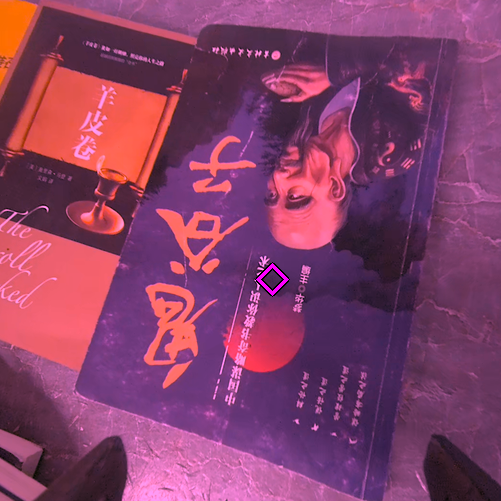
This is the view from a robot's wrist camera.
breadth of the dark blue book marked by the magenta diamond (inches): 5.9
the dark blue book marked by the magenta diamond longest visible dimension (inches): 8.4
